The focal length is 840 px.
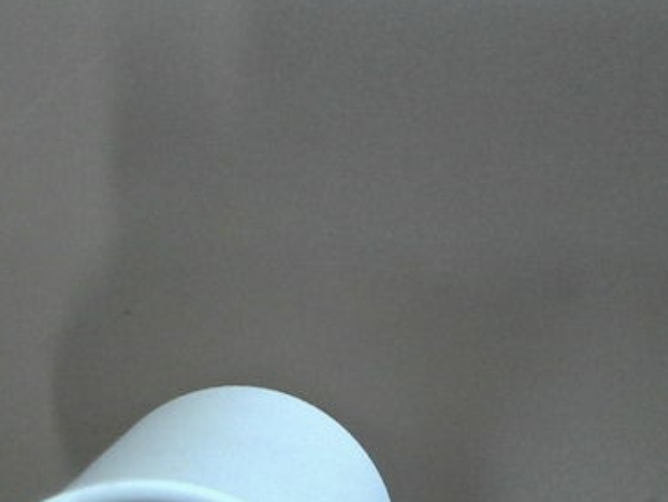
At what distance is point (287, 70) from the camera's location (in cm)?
24.0

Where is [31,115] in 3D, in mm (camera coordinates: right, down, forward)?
(-90, -40, 249)

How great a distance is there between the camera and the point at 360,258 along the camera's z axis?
244 millimetres

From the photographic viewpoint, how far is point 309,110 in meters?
0.240

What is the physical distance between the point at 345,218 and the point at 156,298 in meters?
0.061

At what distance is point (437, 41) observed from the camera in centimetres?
23.4

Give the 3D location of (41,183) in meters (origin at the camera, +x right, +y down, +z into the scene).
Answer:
(-0.087, -0.020, 0.251)

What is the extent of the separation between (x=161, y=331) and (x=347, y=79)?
0.092 metres

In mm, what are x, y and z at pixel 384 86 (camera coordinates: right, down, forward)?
(14, -47, 237)

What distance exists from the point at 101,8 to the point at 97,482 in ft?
0.438

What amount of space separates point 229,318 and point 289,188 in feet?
0.139

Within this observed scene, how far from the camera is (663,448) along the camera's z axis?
24.2 centimetres

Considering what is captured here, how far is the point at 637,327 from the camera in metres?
0.239

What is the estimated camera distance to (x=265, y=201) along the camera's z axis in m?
0.245

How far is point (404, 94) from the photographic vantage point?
0.237 meters

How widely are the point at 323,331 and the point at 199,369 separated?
0.128 feet

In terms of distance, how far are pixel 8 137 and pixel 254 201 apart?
7.7cm

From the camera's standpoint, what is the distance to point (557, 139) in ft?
0.769
